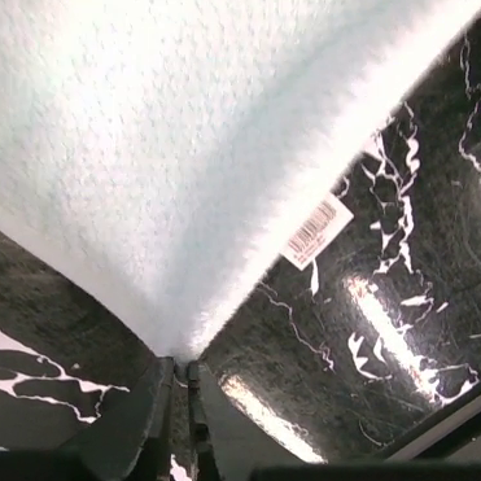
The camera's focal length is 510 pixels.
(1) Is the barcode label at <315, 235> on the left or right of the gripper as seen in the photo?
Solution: right
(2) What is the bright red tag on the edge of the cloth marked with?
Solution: The tag is white, not red; it has a barcode.
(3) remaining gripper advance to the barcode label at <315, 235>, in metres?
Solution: 0.072 meters
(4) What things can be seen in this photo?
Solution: A pale cloth with a tag, dark gripper jaws, a marble-patterned surface
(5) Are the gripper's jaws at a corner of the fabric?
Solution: Yes, the jaws are at a corner of the fabric.
